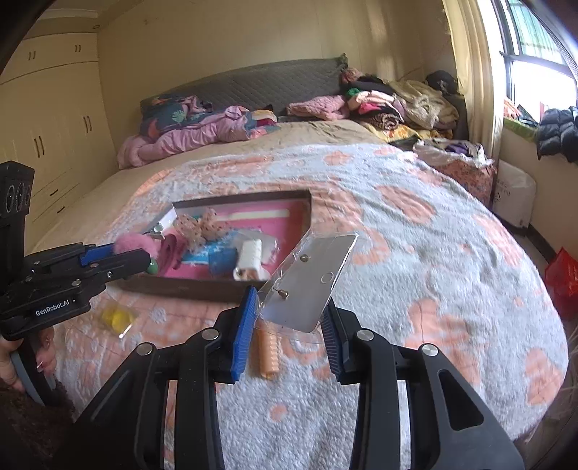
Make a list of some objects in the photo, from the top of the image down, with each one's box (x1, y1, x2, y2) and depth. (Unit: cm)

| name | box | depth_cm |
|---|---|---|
| pink blanket | [287, 95, 349, 120] | 143.8 |
| pink blanket | [117, 106, 266, 170] | 117.7 |
| yellow item in packet | [101, 302, 136, 339] | 21.9 |

